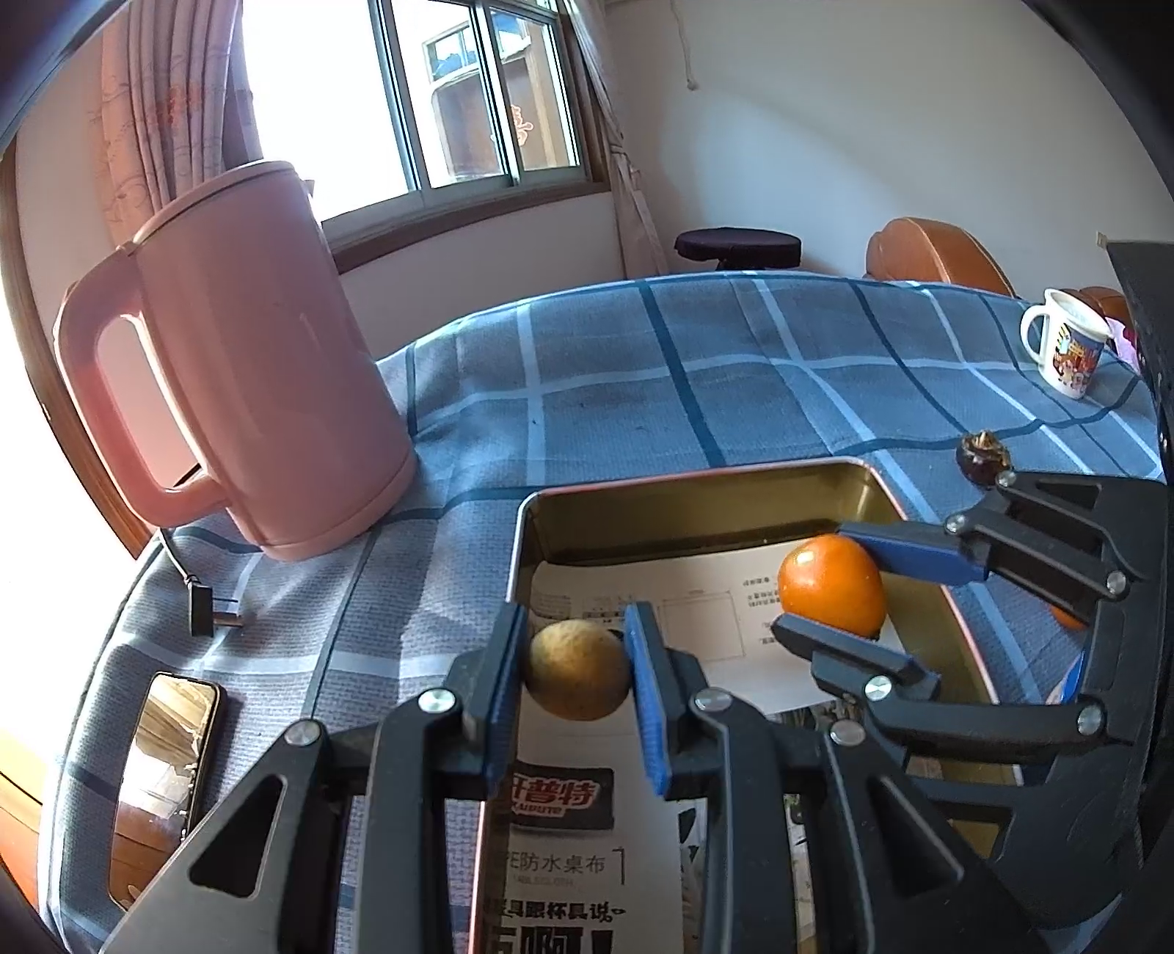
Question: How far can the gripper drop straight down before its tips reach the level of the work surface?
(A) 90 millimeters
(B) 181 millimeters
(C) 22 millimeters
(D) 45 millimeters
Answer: (D)

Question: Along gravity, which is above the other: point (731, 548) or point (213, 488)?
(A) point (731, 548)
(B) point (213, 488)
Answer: (B)

